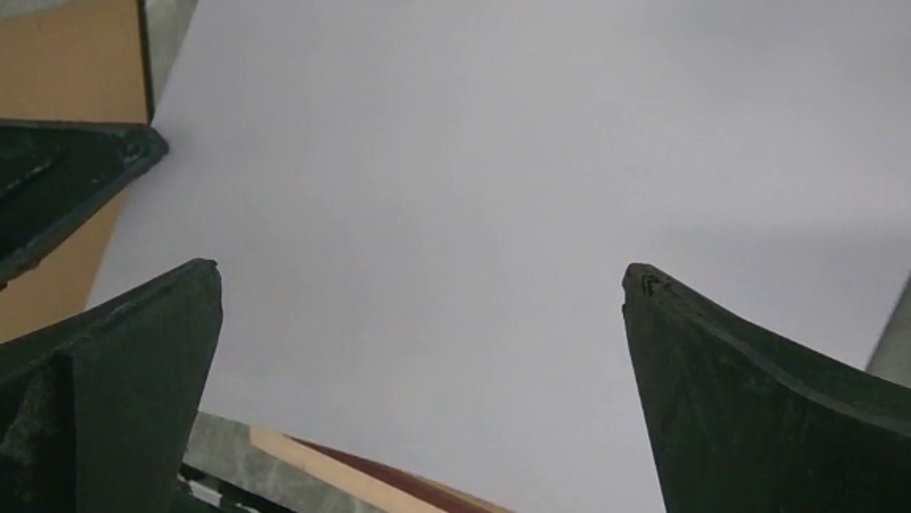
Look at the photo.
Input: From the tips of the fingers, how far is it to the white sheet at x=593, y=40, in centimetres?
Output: 16.9 cm
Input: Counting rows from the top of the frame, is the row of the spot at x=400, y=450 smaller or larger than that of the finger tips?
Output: larger
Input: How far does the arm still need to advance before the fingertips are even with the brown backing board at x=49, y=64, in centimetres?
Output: 29.5 cm
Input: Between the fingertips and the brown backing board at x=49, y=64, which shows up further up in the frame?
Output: the brown backing board at x=49, y=64
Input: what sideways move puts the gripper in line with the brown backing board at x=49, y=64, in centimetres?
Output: left 27.6 cm
